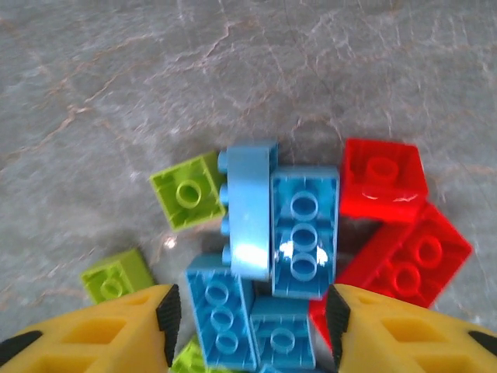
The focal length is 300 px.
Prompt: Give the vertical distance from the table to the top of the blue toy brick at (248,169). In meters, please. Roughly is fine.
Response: It reaches 0.03m.

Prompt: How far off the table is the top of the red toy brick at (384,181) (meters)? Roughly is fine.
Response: It reaches 0.03m.

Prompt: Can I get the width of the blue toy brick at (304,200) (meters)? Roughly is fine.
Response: About 0.03m, judging by the image.

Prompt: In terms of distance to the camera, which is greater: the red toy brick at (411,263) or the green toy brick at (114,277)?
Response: I think the green toy brick.

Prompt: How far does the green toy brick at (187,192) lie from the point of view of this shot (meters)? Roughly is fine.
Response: Depth: 0.16m.

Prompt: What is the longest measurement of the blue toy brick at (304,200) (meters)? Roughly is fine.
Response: I'd guess 0.07m.

